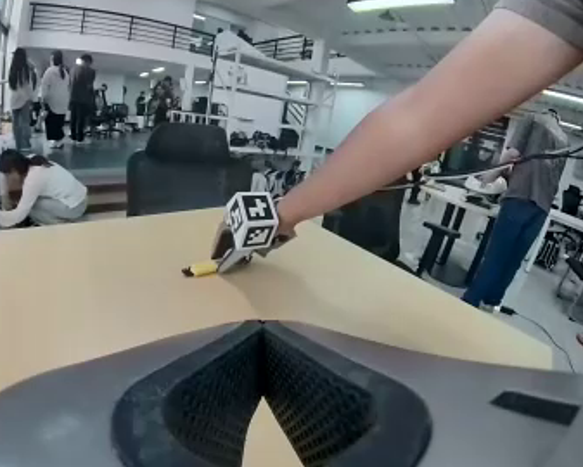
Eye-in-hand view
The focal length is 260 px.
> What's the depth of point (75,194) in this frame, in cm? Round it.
It's about 180 centimetres away.
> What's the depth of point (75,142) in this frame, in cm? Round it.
Close to 379 centimetres.
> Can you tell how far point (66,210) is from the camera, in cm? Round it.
Somewhere near 174 centimetres.
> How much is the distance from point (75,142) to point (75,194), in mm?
Around 3262 millimetres.
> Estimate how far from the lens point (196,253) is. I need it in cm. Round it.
Roughly 64 centimetres.
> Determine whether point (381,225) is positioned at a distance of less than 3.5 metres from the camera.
Yes
